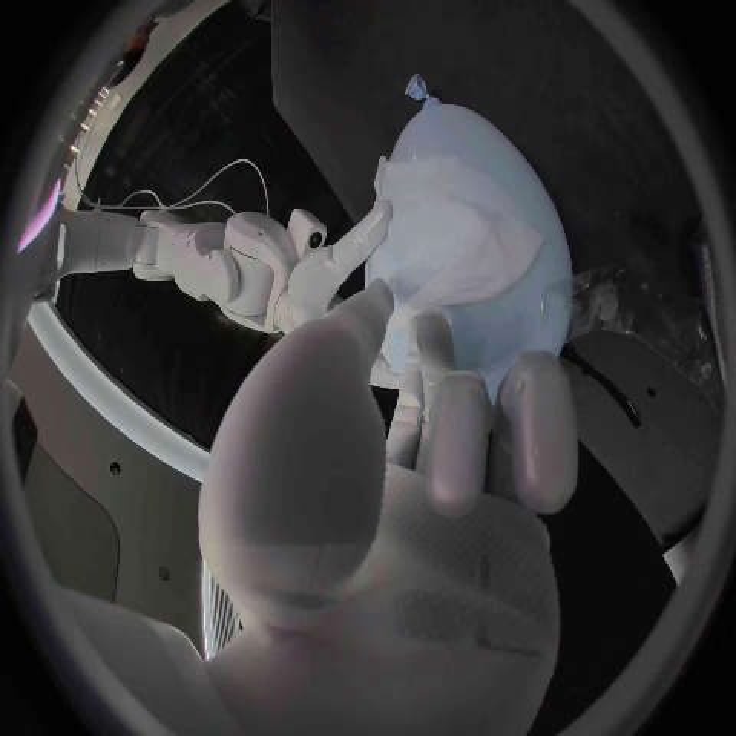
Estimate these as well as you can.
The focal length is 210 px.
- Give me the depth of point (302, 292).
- 17.3 cm
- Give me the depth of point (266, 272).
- 18.9 cm
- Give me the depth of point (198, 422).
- 112.8 cm
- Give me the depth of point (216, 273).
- 17.6 cm
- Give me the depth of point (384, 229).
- 13.7 cm
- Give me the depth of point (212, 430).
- 119.5 cm
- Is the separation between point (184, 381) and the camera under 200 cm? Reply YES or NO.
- YES
